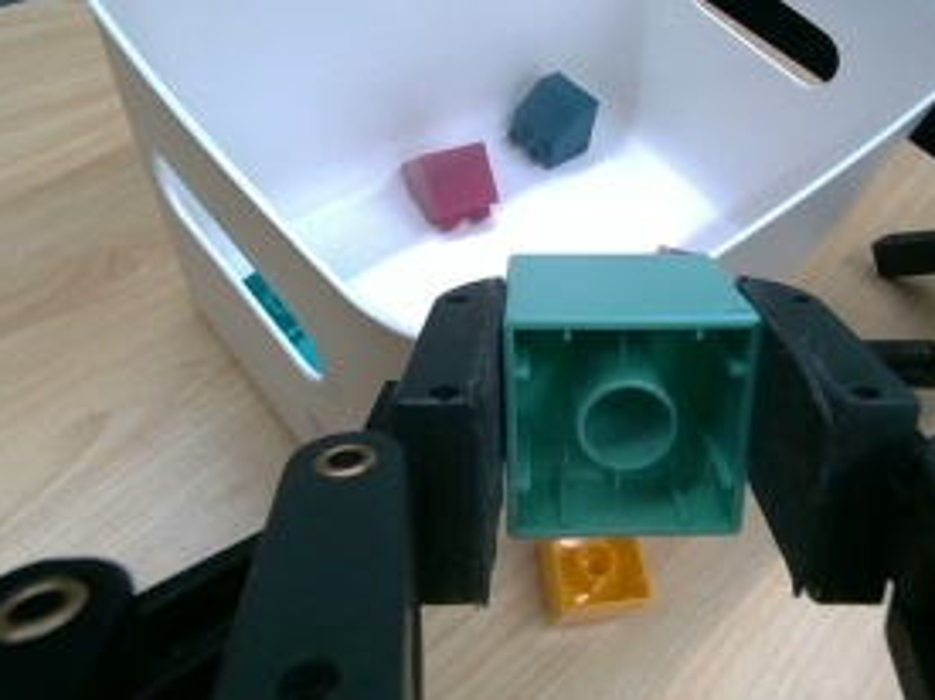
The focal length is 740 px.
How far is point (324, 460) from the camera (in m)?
0.07
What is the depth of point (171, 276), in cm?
30.4
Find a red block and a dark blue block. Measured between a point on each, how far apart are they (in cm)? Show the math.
Red block: pixel (450, 185), depth ≈ 32.9 cm
Dark blue block: pixel (555, 117), depth ≈ 36.9 cm
Gap across the image ≈ 6.2 cm
Depth gap = 36.9 − 32.9 = 4.0 cm
Straight-line distance = √(gap across the image² + depth gap²) = √(6.2² + 4.0²) = 7.4 cm
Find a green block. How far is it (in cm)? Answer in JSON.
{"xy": [627, 402], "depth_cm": 10.3}
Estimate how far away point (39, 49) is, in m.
0.36
